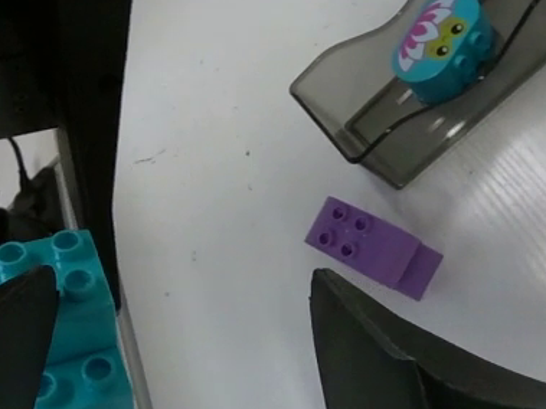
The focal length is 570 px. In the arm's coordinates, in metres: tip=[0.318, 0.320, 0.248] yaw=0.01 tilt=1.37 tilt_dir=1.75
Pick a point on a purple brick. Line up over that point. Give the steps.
Purple brick: pixel (383, 252)
Spot straight below the gripper: (457, 377)
Error right in the image ~ -0.011 m
Error up in the image ~ 0.061 m
Image right, in the arm's axes = (cos(yaw), sin(yaw)) = (cos(0.01), sin(0.01)) = (1.000, 0.010)
Image up, in the arm's axes = (-sin(yaw), cos(yaw)) = (-0.010, 1.000)
Move = error right * image right + error up * image up = -0.011 * (1.000, 0.010) + 0.061 * (-0.010, 1.000) = (-0.012, 0.061) m
Goal = tip + move = (0.318, 0.320) + (-0.012, 0.061) = (0.306, 0.381) m
Distance to move = sqrt((-0.012)**2 + 0.061**2) = 0.062 m
Already lined up (within 0.02 m)? 0.062 >= 0.02, so no
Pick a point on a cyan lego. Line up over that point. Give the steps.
Cyan lego: pixel (85, 390)
Spot straight below the gripper: (457, 377)
Error right in the image ~ -0.031 m
Error up in the image ~ -0.027 m
Image right, in the arm's axes = (cos(yaw), sin(yaw)) = (cos(0.01), sin(0.01)) = (1.000, 0.010)
Image up, in the arm's axes = (-sin(yaw), cos(yaw)) = (-0.010, 1.000)
Move = error right * image right + error up * image up = -0.031 * (1.000, 0.010) + (-0.027) * (-0.010, 1.000) = (-0.031, -0.027) m
Goal = tip + move = (0.318, 0.320) + (-0.031, -0.027) = (0.287, 0.293) m
Distance to move = sqrt((-0.031)**2 + (-0.027)**2) = 0.041 m
Already lined up (within 0.02 m)? 0.041 >= 0.02, so no
